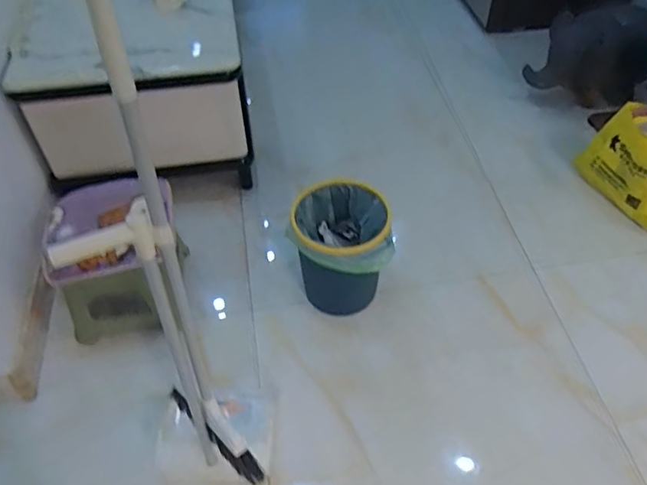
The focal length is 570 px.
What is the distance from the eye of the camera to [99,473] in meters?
1.29

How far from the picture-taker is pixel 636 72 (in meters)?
2.02

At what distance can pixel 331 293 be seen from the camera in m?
1.54

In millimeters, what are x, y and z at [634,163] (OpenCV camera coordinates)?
(902, -230, 1614)

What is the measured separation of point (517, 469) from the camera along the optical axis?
127.8cm

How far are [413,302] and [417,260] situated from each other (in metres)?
0.58

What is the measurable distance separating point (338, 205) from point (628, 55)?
4.268 ft

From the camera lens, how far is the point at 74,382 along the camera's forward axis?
4.708 feet

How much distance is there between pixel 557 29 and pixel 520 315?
1.18 metres

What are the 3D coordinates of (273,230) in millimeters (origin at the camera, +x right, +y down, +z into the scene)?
(-154, -37, 1769)

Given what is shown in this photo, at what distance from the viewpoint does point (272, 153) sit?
1.96m

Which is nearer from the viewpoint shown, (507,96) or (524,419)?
(524,419)

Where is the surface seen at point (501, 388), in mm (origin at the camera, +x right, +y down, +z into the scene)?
(443, 363, 1388)

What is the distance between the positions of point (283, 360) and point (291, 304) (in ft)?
0.61

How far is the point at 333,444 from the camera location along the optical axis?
1294 mm

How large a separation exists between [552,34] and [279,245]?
50.37 inches

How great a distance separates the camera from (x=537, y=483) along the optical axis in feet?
4.12

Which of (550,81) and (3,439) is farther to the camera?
(550,81)

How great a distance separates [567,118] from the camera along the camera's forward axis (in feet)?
6.60

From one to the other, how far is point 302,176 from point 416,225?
1.525ft

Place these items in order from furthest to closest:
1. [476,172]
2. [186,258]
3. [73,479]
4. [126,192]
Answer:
[476,172] > [186,258] > [126,192] > [73,479]

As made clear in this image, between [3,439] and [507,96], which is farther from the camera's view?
[507,96]

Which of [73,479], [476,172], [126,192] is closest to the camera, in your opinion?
[73,479]
